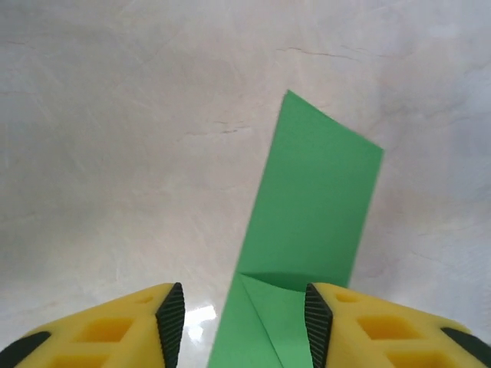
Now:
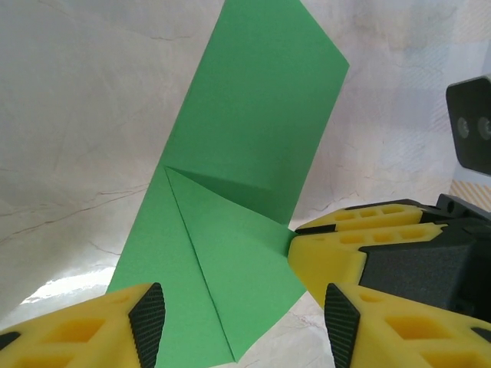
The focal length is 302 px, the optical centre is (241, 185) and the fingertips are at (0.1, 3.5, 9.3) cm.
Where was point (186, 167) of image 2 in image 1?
[255, 270]
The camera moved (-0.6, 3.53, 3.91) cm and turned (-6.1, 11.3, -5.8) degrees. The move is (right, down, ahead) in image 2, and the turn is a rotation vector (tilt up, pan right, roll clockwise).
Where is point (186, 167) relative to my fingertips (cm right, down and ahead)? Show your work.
Match in image 1: (255, 270)
Lens distortion: small
Without the rotation = (255, 270) rotated by (6.1, -11.3, 5.8) degrees = (188, 235)
Shift in y = 235 − 167 = 68 px
Pixels from centre = 235 − 185 = 50 px
Depth = (focal length × move down − pixels from centre × move ahead) ÷ shift = (302 × 3.53 − 50 × 3.91) ÷ 68 = (1066.06 − 195.5) ÷ 68 = 870.56 ÷ 68 = 12.8 cm
Right of the camera = (x − centre x) × depth ÷ focal length = (186 − 241) × 12.8 ÷ 302 = -2.3 cm
Down from the camera = (y − centre y) × depth ÷ focal length = (167 − 185) × 12.8 ÷ 302 = -0.8 cm
Offset = (right, down, depth) − fingertips = (-2.3, -0.8, 12.8) − (0.1, 3.5, 9.3) = (-2.4, -4.3, 3.5) cm
Between the fingers? no
